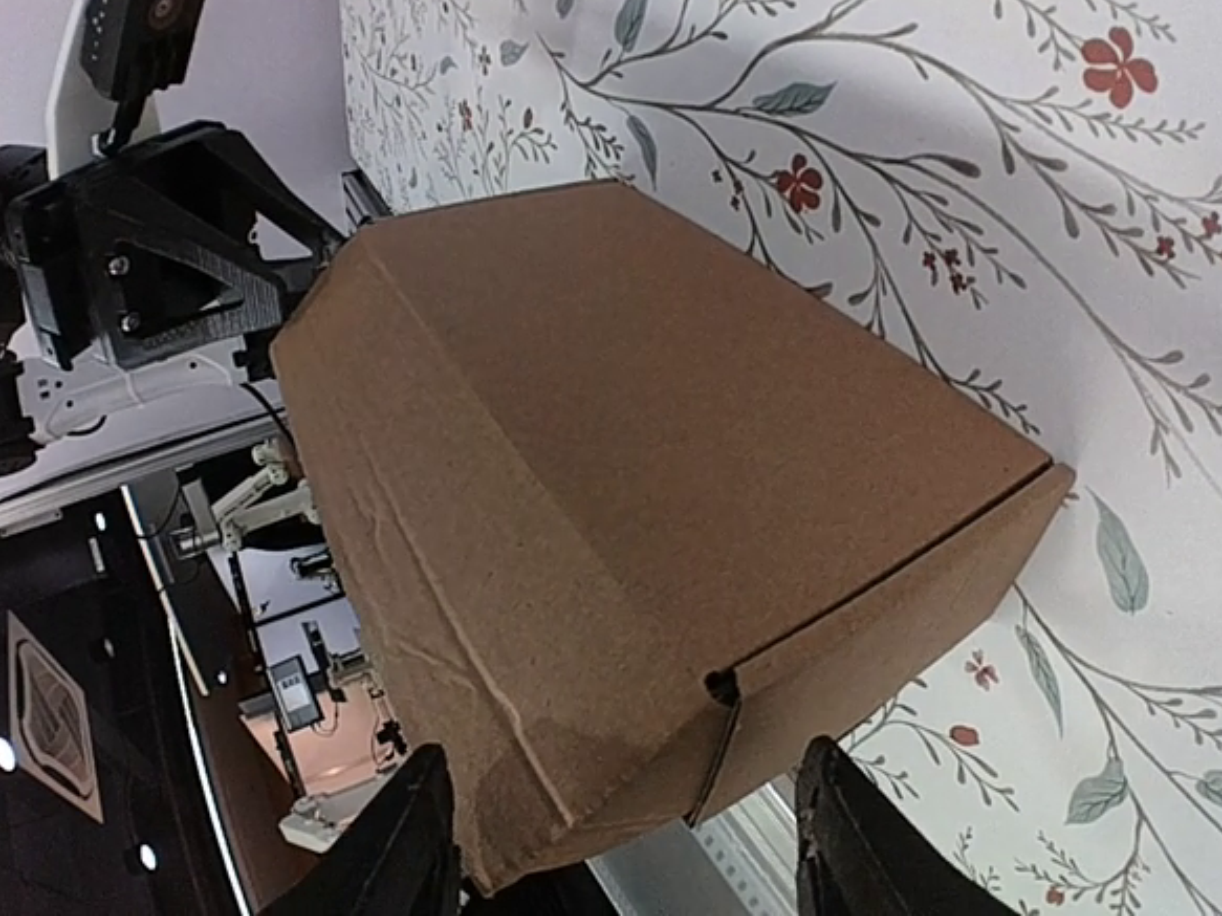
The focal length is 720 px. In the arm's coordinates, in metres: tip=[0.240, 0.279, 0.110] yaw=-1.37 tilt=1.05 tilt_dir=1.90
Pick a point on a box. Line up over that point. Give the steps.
Box: at (634, 487)
Going straight down, the gripper lands at: (623, 777)
Offset right in the picture ≈ -0.035 m
Offset up in the picture ≈ 0.021 m
Picture right, in the arm's axes = (cos(yaw), sin(yaw)) = (cos(-1.37), sin(-1.37)) = (0.199, -0.980)
Picture up, in the arm's axes = (-sin(yaw), cos(yaw)) = (0.980, 0.199)
Move = offset right * picture right + offset up * picture up = -0.035 * (0.199, -0.980) + 0.021 * (0.980, 0.199) = (0.014, 0.038) m
Target = tip + move = (0.240, 0.279) + (0.014, 0.038) = (0.254, 0.317) m
Distance to move = sqrt(0.014^2 + 0.038^2) = 0.040 m
Lined up already (within 0.02 m)? 0.040 >= 0.02, so no
